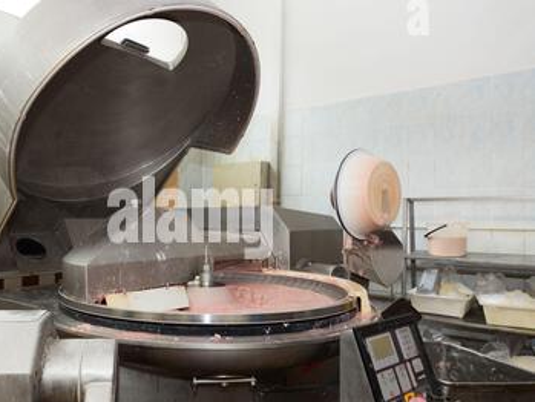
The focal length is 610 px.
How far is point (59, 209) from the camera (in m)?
3.176
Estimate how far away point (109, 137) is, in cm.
324.8
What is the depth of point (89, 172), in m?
3.301
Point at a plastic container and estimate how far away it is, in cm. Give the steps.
Pixel: (442, 304)
Endpoints: (411, 301), (469, 307)
Size in the image = √((469 − 411)² + (307 − 301)²) = 58 px
Real size ≈ 39.1 cm
Distance from the camera = focal length × real size ÷ size in the image = 610 × 39.1 ÷ 58 = 411.2 cm
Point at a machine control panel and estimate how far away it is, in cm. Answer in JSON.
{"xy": [399, 372], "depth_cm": 239.1}
